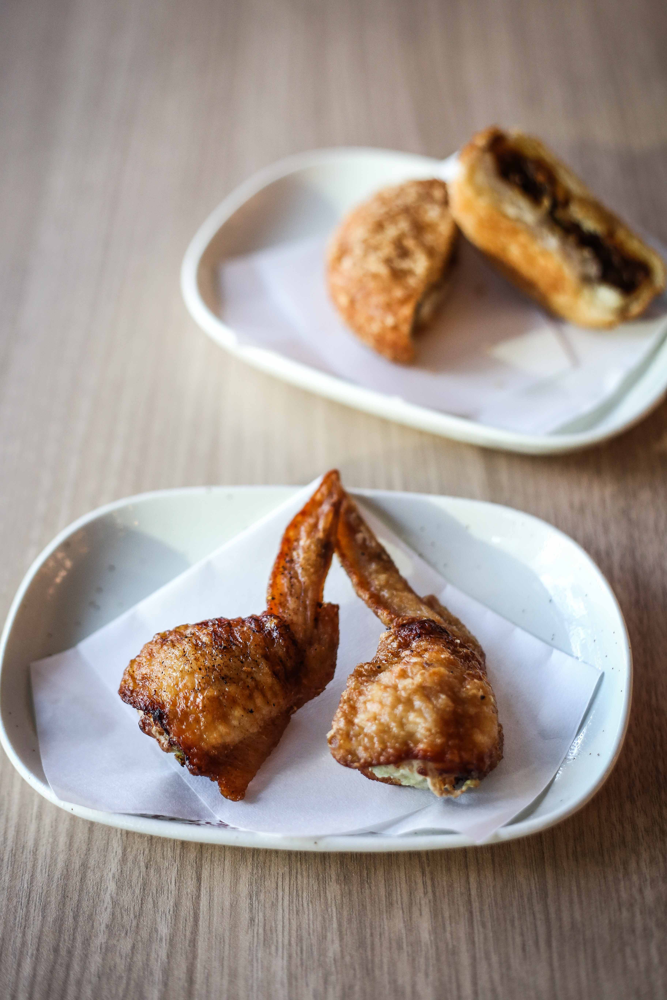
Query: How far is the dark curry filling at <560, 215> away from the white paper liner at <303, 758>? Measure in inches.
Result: 10.2 inches
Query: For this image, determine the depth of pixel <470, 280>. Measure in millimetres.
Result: 455 millimetres
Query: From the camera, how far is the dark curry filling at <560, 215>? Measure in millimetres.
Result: 428 millimetres
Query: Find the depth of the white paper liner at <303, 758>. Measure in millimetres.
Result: 304 millimetres
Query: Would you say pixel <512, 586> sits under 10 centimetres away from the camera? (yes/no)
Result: no
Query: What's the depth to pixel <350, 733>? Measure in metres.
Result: 0.284 metres
